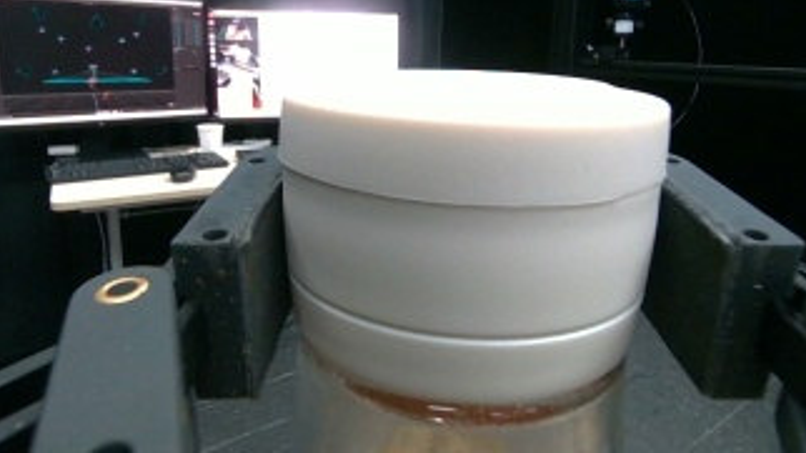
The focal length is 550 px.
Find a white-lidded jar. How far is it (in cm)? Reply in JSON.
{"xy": [474, 178], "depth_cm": 5.8}
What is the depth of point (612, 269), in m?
0.07
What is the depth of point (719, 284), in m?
0.07
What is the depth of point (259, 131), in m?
1.68
